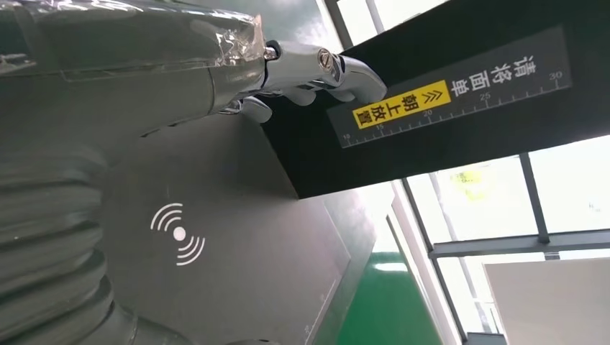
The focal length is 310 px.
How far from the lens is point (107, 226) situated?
0.222 m

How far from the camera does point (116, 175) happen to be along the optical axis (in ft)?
0.764

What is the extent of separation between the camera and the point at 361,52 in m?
0.292
